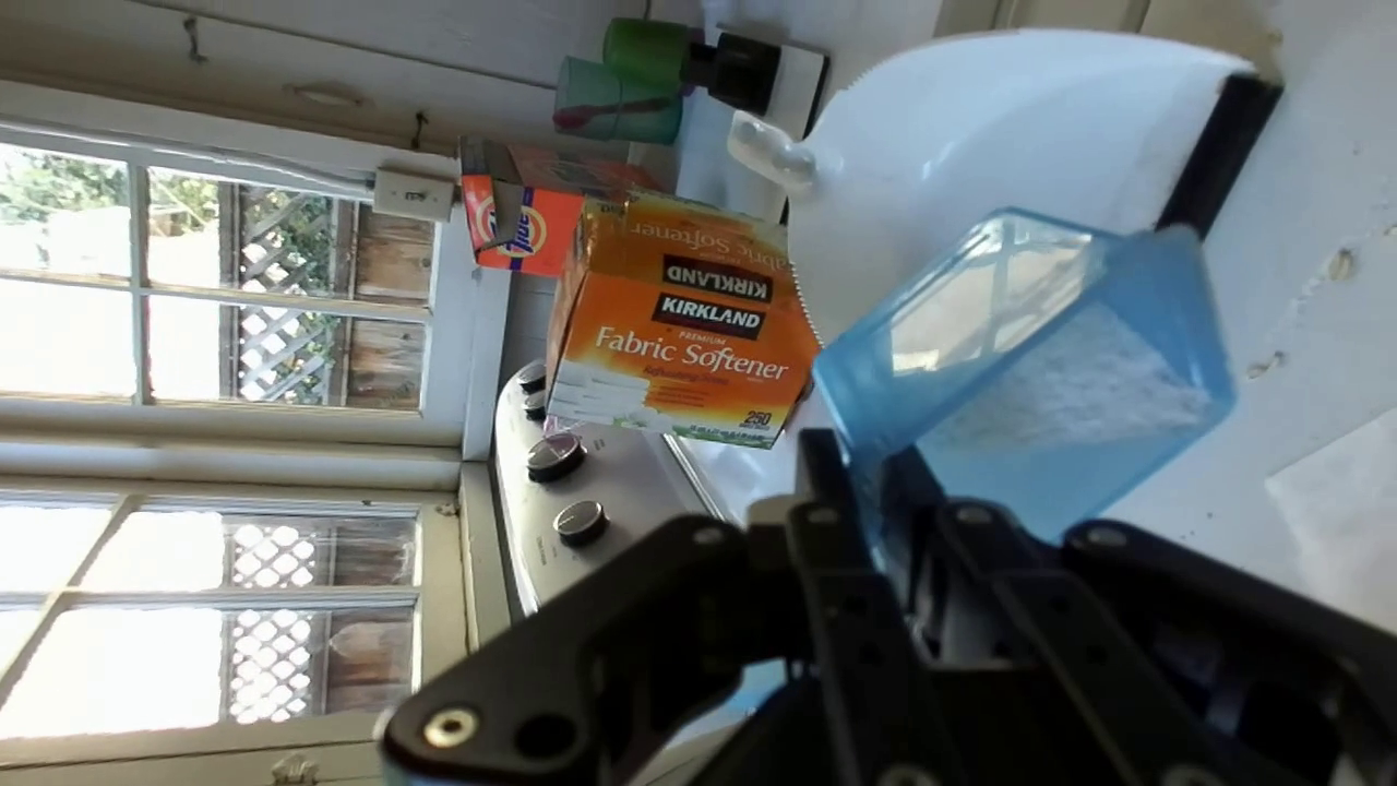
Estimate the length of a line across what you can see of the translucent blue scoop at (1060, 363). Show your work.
True size ≈ 7.3 cm
Endpoints: (840, 438), (1215, 312)
Size in pixels = √((1215 − 840)² + (438 − 312)²) = 396 px
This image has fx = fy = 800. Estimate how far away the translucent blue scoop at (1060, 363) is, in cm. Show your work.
Depth = focal length × true size ÷ size in pixels = 800 × 7.3 ÷ 396 = 14.7 cm
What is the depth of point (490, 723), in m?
0.084
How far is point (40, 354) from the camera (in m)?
1.425
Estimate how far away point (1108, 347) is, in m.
0.152
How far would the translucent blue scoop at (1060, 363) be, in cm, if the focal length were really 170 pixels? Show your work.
Depth = focal length × true size ÷ size in pixels = 170 × 7.3 ÷ 396 = 3.1 cm
